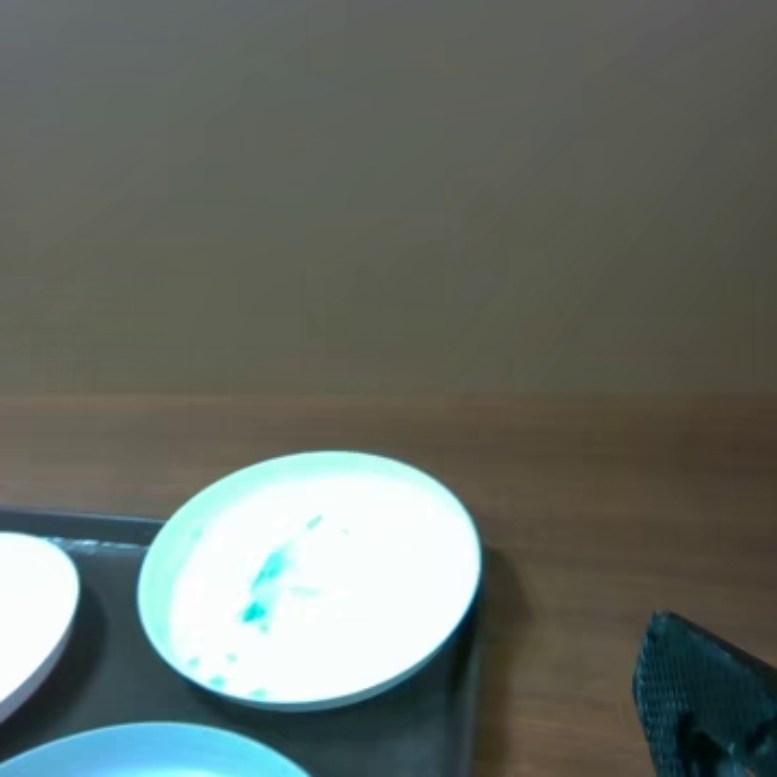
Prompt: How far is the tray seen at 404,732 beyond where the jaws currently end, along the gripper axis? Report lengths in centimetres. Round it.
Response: ~14 centimetres.

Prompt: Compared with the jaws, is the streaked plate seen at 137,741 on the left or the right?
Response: Left.

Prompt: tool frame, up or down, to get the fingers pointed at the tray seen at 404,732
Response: Down.

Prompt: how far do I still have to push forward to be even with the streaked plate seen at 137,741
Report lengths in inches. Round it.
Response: ~5 inches.

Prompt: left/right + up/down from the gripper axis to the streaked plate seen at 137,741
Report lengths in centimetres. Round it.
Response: 7 centimetres to the left, 19 centimetres down.

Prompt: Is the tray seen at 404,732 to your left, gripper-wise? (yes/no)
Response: No.

